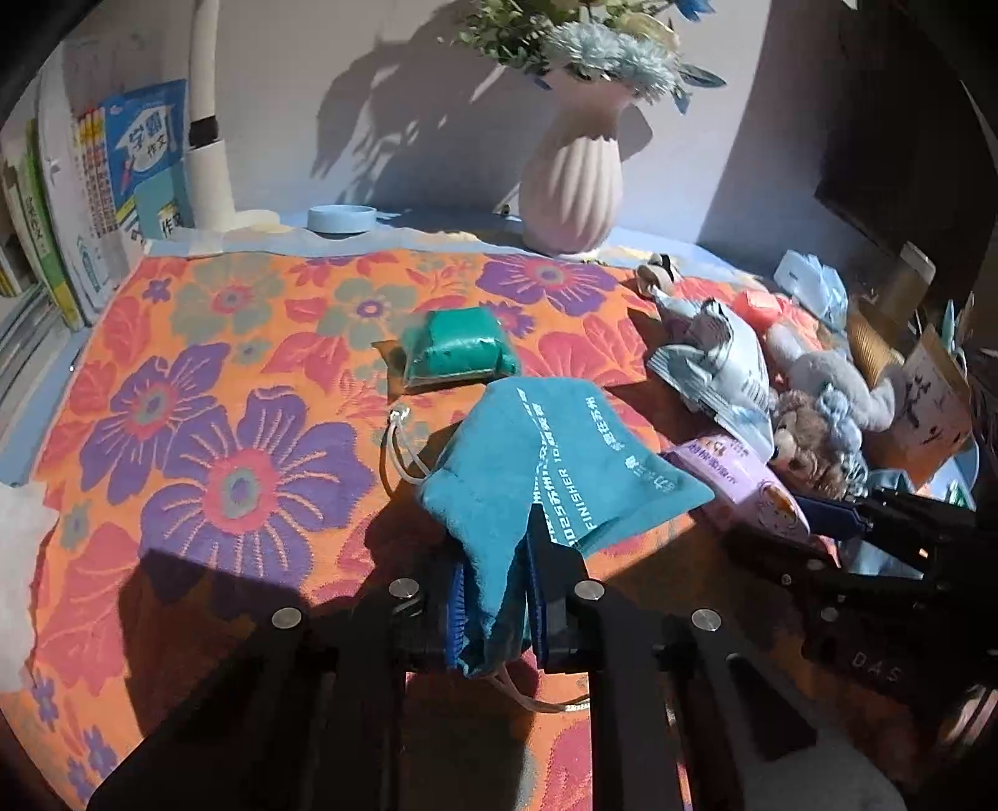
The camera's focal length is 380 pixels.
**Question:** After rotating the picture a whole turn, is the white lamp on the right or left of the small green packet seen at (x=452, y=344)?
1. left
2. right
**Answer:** 1

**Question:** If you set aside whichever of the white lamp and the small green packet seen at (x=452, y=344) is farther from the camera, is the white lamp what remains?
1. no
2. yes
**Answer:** 1

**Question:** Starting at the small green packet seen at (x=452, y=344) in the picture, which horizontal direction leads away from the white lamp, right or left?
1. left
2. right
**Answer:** 2

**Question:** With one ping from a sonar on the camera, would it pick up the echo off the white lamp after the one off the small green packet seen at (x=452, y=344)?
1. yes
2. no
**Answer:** 1

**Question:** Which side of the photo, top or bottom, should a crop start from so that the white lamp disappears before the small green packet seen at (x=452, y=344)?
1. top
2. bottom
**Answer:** 1

